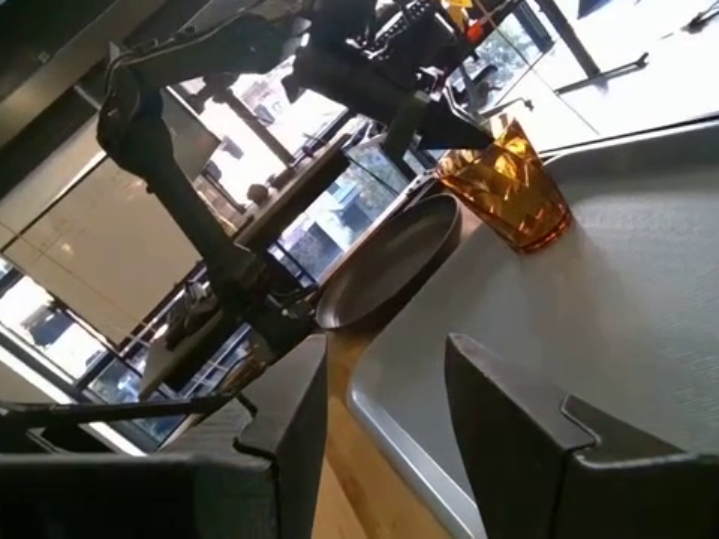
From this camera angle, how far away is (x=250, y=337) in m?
0.853

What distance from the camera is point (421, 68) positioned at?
18.17 inches

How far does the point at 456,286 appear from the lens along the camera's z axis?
0.530 meters

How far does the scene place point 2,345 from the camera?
10.331ft

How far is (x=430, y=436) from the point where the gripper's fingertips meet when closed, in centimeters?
29.8

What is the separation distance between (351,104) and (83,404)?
0.572 meters

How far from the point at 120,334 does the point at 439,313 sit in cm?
322.2

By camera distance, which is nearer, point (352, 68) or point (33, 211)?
point (352, 68)

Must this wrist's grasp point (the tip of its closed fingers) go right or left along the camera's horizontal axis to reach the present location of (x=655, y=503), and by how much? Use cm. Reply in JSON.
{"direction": "right", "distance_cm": 2.0}

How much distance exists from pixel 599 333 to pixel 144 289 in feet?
10.788

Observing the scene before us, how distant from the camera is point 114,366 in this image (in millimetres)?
3293

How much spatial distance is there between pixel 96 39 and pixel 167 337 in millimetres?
2684

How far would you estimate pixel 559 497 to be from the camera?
62mm

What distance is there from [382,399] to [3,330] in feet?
11.940

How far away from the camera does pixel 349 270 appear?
755 mm

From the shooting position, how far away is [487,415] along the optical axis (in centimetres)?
8.3

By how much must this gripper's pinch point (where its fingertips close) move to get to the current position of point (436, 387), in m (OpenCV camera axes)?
(0.059, 0.083, 0.314)

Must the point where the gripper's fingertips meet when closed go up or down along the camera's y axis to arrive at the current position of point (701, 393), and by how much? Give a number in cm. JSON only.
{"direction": "down", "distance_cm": 4.6}

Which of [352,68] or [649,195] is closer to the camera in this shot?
[649,195]

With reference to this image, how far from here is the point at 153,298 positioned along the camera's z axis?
3238 mm

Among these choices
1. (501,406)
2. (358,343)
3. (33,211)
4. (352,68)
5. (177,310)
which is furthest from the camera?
(33,211)

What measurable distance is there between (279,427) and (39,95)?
12.270 feet

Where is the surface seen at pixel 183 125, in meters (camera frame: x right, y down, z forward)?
(-0.451, -0.370, 1.230)

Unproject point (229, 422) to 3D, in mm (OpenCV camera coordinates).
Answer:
(-17, 21, 65)

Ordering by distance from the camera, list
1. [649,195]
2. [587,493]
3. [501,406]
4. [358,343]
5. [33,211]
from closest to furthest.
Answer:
1. [587,493]
2. [501,406]
3. [649,195]
4. [358,343]
5. [33,211]

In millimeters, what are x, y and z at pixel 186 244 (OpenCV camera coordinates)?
(-1166, -166, 3244)

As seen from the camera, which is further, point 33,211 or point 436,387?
point 33,211
